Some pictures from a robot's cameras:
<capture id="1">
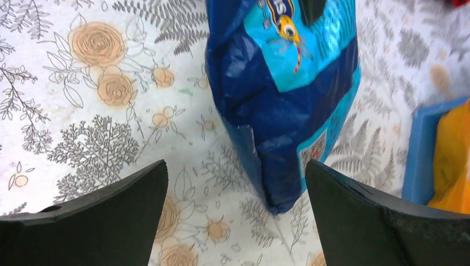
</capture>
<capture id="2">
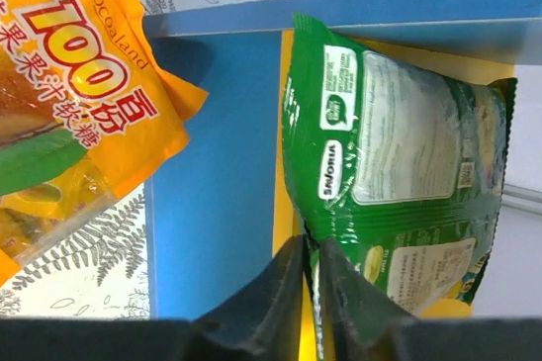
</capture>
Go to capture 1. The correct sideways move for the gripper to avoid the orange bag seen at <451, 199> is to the left.
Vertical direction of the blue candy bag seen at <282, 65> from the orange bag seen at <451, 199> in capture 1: up
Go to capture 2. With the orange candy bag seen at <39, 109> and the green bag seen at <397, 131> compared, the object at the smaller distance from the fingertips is the green bag.
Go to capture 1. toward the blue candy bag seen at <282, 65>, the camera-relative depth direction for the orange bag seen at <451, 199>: closer
